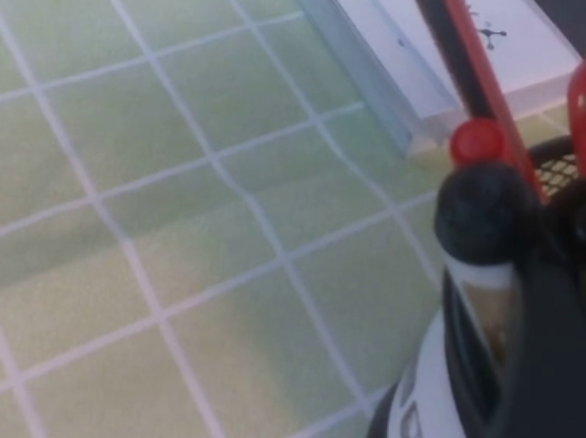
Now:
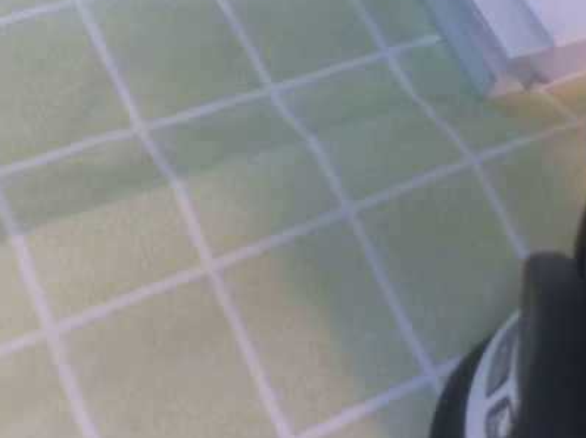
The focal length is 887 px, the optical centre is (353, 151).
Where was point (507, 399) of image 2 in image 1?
[414, 404]
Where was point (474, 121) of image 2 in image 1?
[396, 176]
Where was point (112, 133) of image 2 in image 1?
[68, 202]
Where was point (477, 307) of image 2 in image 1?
[403, 340]
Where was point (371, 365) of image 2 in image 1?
[308, 396]
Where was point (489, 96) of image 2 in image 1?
[408, 153]
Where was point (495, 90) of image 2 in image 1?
[412, 148]
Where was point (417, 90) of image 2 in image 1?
[344, 151]
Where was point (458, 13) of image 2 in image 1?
[377, 83]
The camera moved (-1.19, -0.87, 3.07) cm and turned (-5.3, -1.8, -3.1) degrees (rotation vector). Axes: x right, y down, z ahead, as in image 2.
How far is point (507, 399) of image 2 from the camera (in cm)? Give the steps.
Match in image 1: (414, 404)
Lens distortion: small
With the camera's turn undone = (414, 404) rotated by (5.3, 1.8, 3.1) degrees = (429, 321)
Parallax in x = 429 - 507 = -78 px
Pixels from centre = 429 - 353 = 76 px
Depth = (focal length * move right - pixels from centre * move ahead) / parallax = (887 * (-1.19) - 76 * 3.07) / (-78) = (-1055.53 - 233.32) / (-78) = -1288.85 / (-78) = 16.5 cm
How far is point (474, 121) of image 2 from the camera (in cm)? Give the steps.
Match in image 1: (396, 176)
Lens distortion: small
With the camera's turn undone = (396, 176) rotated by (5.3, 1.8, 3.1) degrees = (425, 97)
Parallax in x = 425 - 474 = -49 px
Pixels from centre = 425 - 353 = 72 px
Depth = (focal length * move right - pixels from centre * move ahead) / parallax = (887 * (-1.19) - 72 * 3.07) / (-49) = (-1055.53 - 221.04) / (-49) = -1276.57 / (-49) = 26.1 cm
